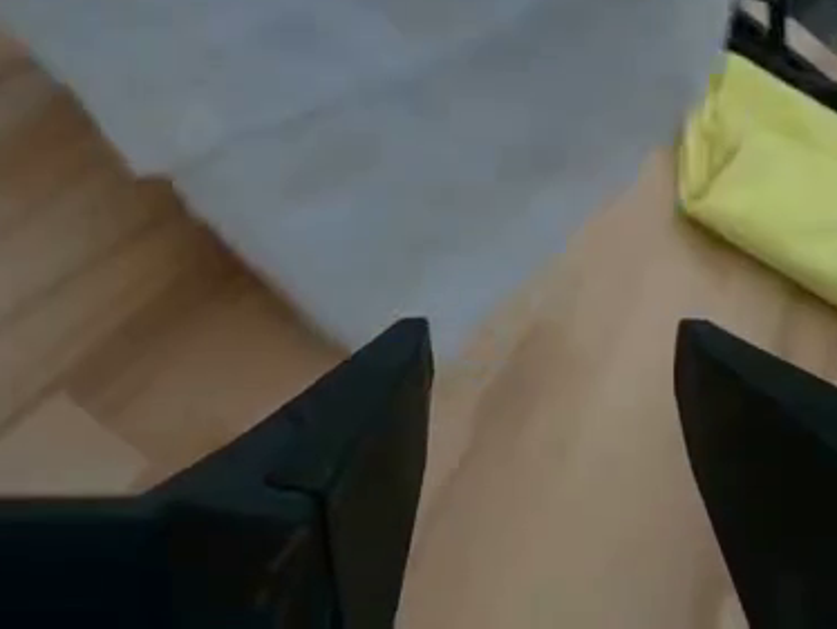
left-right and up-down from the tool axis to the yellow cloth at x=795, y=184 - 19.2 centimetres to the right, then 8.3 centimetres down
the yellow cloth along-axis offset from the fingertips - 38.4 centimetres
